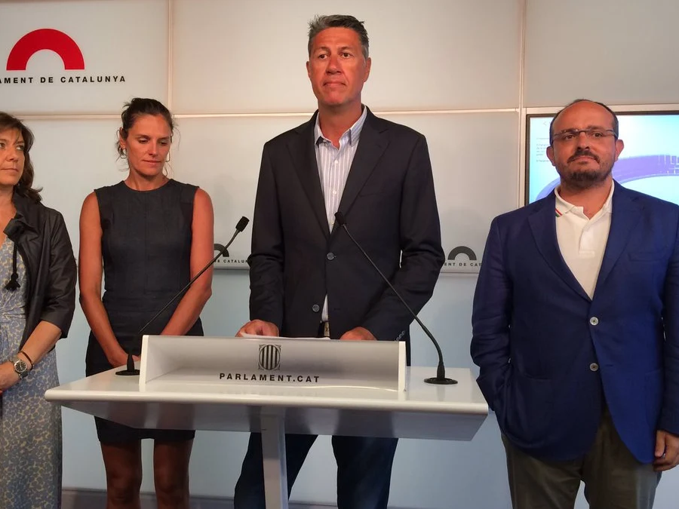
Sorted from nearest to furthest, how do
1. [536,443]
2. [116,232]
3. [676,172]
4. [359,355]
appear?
[359,355] < [536,443] < [116,232] < [676,172]

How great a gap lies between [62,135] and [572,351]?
110 inches

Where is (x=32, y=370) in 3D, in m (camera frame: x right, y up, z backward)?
(-0.99, -0.38, -2.53)

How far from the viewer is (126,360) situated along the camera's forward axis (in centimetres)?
263

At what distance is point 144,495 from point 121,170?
1.62 metres

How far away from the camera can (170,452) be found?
2.79 metres

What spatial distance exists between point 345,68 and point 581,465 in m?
1.34

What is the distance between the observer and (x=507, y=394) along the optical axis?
2.38 m

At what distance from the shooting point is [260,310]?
2.28 metres

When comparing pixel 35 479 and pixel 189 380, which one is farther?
pixel 35 479

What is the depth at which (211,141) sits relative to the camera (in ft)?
12.7

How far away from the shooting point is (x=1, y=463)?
248 cm

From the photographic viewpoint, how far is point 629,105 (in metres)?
3.70

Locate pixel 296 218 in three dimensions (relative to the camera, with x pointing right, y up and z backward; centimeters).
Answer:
(-12, 11, -233)

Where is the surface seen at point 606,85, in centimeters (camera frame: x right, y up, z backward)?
(122, 77, -371)

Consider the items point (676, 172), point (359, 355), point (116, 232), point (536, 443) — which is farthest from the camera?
point (676, 172)

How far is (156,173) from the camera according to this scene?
2854 mm

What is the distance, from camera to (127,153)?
2872 millimetres

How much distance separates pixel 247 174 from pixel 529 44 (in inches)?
56.9

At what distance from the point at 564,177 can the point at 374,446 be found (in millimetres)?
990

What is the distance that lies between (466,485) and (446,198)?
1.36 metres

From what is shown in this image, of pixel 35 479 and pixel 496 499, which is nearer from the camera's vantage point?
pixel 35 479

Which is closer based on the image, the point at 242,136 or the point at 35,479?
the point at 35,479
